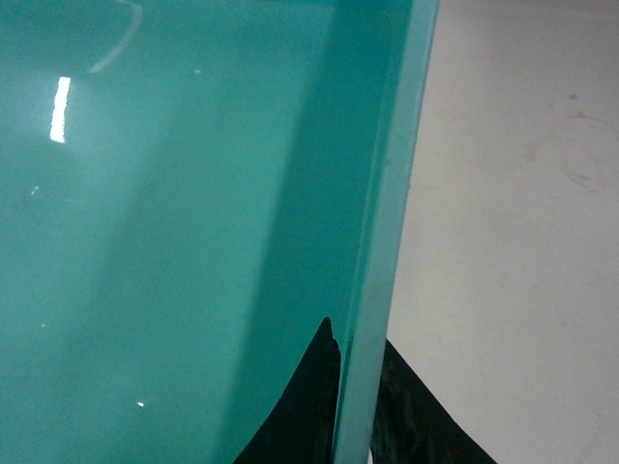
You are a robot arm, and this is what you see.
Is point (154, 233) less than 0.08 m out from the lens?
no
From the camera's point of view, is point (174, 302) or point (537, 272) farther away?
point (537, 272)
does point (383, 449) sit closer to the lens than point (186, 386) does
yes
